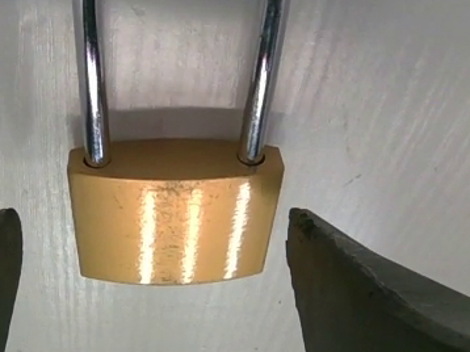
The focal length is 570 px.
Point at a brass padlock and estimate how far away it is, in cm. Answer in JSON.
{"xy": [177, 216], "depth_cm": 15.4}
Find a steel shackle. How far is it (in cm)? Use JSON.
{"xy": [181, 7], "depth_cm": 12.8}
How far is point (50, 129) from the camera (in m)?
0.15
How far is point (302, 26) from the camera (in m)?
0.13
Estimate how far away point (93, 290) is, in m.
0.20
